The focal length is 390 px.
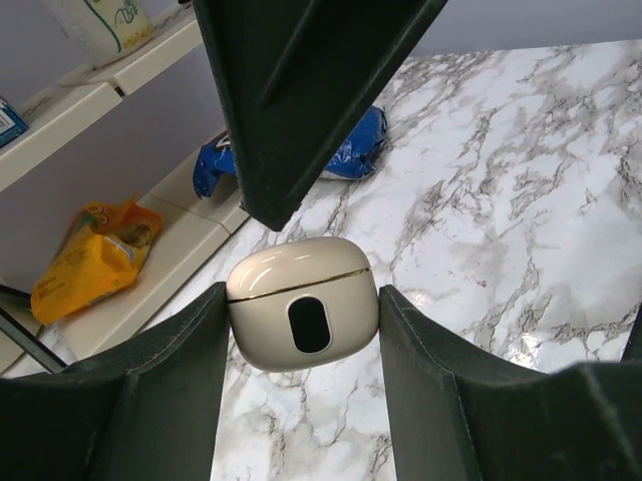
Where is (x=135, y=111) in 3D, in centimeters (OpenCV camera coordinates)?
(-31.7, -22.6, 65.7)

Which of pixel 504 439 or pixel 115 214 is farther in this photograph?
pixel 115 214

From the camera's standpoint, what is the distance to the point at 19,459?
48 millimetres

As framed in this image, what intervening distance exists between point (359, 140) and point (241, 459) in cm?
36.7

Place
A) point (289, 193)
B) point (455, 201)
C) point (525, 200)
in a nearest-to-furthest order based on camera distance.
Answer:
1. point (289, 193)
2. point (525, 200)
3. point (455, 201)

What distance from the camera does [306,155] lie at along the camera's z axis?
0.354 ft

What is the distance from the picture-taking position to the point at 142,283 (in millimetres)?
498

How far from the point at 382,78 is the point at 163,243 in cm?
51.0

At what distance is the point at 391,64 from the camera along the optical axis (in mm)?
94

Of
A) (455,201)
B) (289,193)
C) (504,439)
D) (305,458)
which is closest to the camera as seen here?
(504,439)

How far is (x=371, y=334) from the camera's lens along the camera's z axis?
13.7 cm

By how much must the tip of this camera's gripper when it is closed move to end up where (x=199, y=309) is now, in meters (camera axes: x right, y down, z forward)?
(-0.030, 0.000, -0.033)

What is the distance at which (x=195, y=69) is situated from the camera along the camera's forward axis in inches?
27.93

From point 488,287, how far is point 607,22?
462 millimetres

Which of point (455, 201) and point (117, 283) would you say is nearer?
point (455, 201)

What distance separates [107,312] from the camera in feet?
1.590

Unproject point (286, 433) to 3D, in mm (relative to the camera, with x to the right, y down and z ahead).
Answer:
(-31, 155, 323)

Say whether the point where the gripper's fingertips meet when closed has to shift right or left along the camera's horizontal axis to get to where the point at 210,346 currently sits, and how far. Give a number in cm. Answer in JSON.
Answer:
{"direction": "left", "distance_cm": 2.7}

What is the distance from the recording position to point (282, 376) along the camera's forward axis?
36.0cm

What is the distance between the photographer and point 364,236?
442 millimetres

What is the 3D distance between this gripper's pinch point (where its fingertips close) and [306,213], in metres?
0.366

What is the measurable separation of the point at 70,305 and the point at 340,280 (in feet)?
1.558

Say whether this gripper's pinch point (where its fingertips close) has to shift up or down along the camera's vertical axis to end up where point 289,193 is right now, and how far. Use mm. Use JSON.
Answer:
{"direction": "up", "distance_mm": 34}

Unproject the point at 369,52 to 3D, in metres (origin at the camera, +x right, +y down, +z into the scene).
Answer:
(0.011, -0.047, 0.095)

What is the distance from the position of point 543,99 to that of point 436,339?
50.4cm

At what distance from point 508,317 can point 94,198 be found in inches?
25.10
